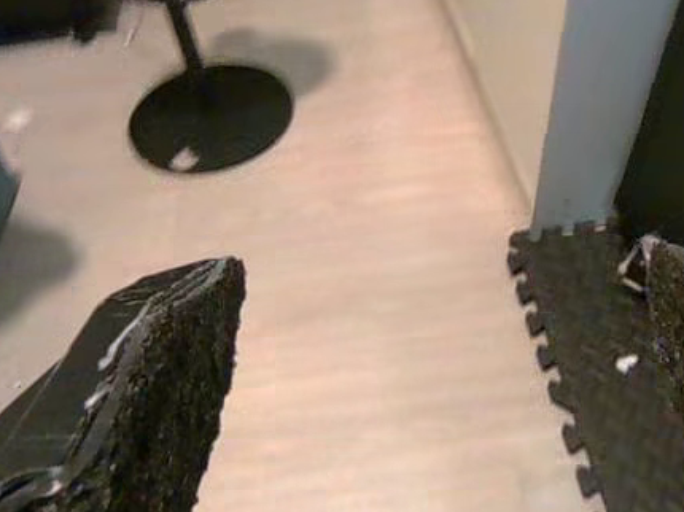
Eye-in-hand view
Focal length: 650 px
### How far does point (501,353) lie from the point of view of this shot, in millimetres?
Approximately 918 mm.

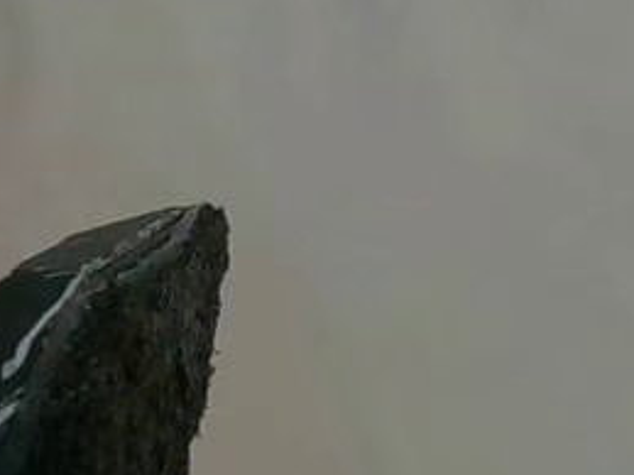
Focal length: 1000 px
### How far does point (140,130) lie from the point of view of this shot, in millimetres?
Approximately 446 mm.

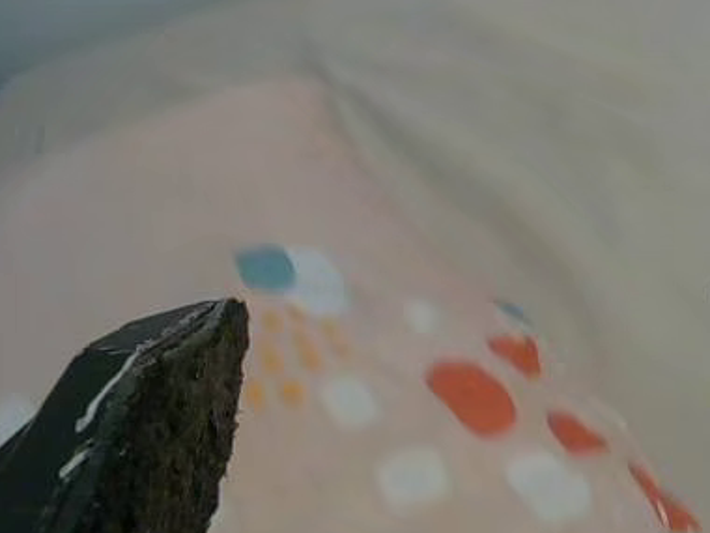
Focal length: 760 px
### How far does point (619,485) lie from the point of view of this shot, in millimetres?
Approximately 234 mm.

